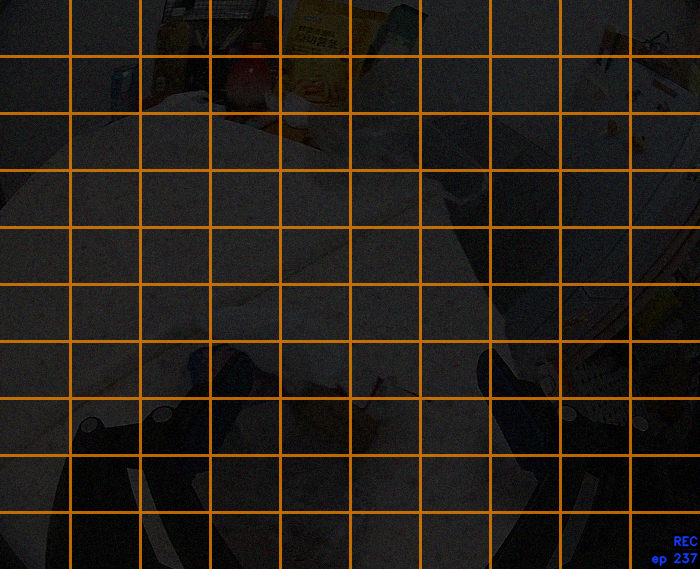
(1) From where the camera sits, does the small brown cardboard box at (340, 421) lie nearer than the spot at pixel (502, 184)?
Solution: yes
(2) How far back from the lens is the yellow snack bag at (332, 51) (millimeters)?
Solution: 490
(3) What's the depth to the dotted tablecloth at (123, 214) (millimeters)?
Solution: 249
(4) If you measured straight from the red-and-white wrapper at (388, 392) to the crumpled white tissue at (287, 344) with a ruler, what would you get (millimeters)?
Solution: 91
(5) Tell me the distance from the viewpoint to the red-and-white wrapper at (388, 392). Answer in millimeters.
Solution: 221
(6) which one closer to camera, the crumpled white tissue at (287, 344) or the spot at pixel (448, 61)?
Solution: crumpled white tissue at (287, 344)
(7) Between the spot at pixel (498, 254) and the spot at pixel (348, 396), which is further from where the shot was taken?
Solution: spot at pixel (498, 254)
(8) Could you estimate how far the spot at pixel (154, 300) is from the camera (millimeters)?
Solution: 199
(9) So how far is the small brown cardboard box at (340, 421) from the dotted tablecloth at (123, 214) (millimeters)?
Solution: 301
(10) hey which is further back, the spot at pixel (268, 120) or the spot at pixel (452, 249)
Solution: spot at pixel (268, 120)
